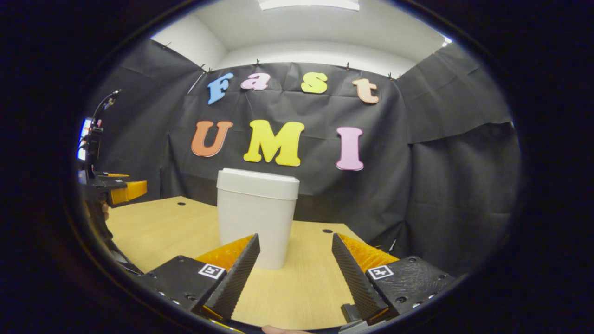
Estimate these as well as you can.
Question: How far off is the spot at pixel column 198, row 250 from whoever took this picture?
[A] 129 mm
[B] 1347 mm
[C] 616 mm
[D] 281 mm
Answer: D

Question: Say which is more distant from the camera: the spot at pixel column 352, row 140 or the spot at pixel column 281, row 233.
[A] the spot at pixel column 352, row 140
[B] the spot at pixel column 281, row 233
Answer: A

Question: From the camera, how far is the spot at pixel column 256, row 228?
[A] 476 mm
[B] 792 mm
[C] 286 mm
Answer: C

